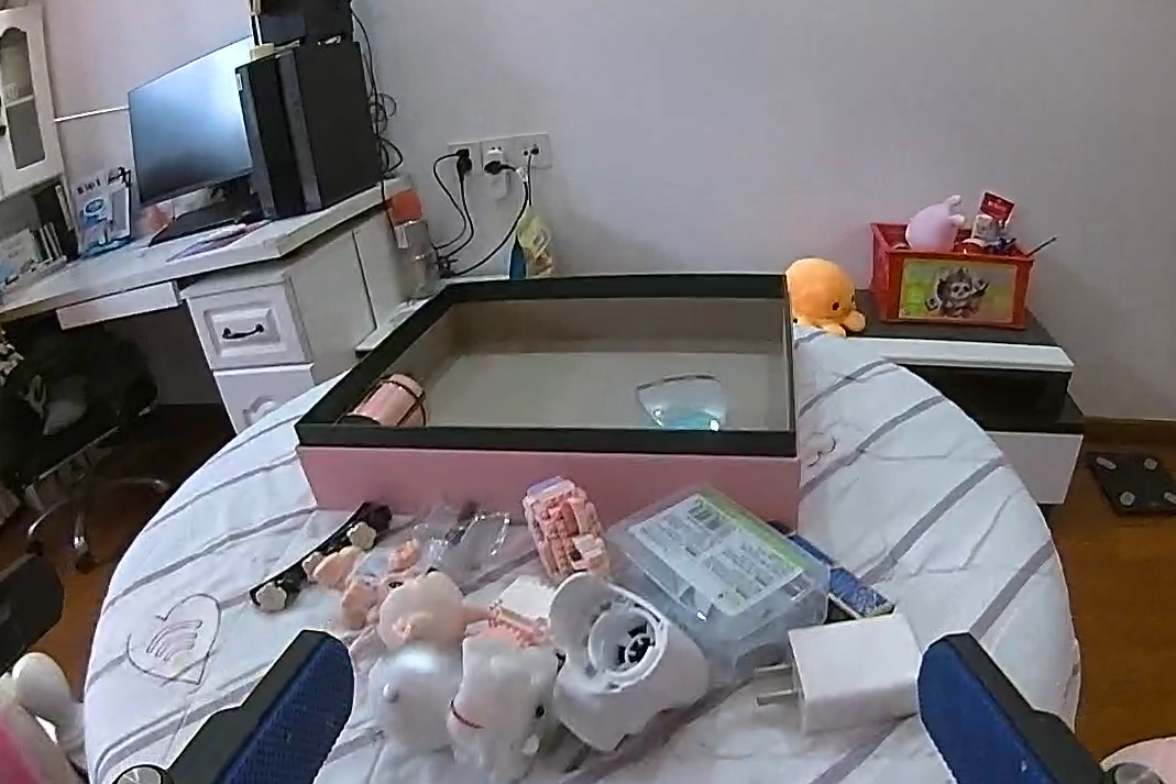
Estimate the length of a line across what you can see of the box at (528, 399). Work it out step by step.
True size ≈ 30.5 cm
Edges: (320, 400), (794, 398)
Size in pixels = √((794 − 320)² + (400 − 398)²) = 474 px
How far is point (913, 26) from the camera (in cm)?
116.6
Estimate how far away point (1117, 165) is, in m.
1.204
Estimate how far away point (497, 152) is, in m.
1.471
